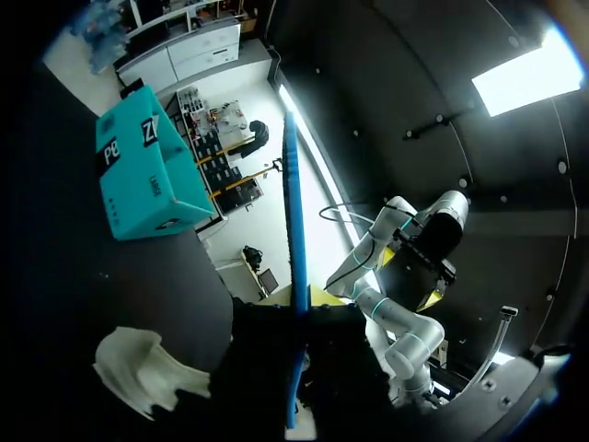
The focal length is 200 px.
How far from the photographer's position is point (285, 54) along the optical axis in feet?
8.968

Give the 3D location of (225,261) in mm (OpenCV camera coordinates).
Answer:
(-1186, 721, 2945)

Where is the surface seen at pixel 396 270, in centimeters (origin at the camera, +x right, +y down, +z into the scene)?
(198.5, 109.4, 350.8)

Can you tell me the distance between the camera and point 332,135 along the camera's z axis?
3.451 metres

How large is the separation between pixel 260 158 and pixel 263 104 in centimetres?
120.6

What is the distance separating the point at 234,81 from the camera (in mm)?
2898

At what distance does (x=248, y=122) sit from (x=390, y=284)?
4202mm

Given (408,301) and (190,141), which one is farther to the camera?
(408,301)

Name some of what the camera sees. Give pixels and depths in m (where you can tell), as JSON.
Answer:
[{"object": "insole", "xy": [294, 231], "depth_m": 0.081}, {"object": "shoe", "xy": [143, 373]}]

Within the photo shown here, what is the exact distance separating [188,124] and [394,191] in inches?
145.25

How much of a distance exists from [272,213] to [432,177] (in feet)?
8.421

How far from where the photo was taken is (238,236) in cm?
302.1

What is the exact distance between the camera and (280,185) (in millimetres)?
3256

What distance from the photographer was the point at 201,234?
2.865m

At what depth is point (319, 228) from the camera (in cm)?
340.5

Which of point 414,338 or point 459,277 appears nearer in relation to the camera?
point 414,338

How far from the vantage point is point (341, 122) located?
10.982 ft

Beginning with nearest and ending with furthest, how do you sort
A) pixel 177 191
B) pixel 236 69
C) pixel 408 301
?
pixel 177 191, pixel 236 69, pixel 408 301
